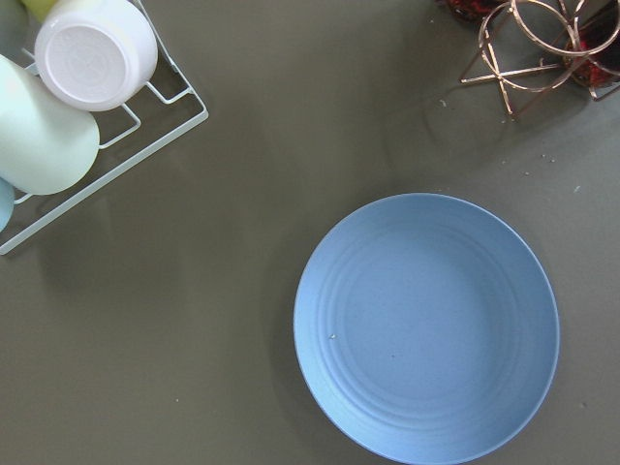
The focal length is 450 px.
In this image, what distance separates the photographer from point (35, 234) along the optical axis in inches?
16.02

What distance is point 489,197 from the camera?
42.8 centimetres

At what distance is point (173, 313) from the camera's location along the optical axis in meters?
0.40

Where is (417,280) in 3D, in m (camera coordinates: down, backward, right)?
(0.041, -0.412, 0.097)

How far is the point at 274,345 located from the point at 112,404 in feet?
0.48

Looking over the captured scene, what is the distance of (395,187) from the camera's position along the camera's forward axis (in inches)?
16.79

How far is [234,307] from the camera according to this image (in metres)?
0.40

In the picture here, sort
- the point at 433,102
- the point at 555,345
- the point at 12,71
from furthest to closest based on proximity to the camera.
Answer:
the point at 433,102 > the point at 555,345 > the point at 12,71

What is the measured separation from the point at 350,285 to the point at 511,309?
0.15 m

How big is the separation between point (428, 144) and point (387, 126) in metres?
0.04

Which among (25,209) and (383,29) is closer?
(25,209)

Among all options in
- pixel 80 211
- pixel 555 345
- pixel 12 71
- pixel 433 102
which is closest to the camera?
pixel 12 71

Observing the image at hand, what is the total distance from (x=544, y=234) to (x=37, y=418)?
1.584 feet

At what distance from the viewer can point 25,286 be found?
39.9cm

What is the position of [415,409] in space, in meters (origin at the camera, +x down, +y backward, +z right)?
(0.152, -0.393, 0.091)

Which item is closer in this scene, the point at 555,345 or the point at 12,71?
the point at 12,71

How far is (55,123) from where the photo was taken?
29.3 centimetres

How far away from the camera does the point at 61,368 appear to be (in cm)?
39.0

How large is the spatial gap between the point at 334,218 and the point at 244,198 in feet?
0.28

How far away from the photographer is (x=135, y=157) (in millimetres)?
412

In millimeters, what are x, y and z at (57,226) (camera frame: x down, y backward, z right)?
(-8, -409, -230)

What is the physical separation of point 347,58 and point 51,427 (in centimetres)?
42.9

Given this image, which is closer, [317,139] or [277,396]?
[277,396]
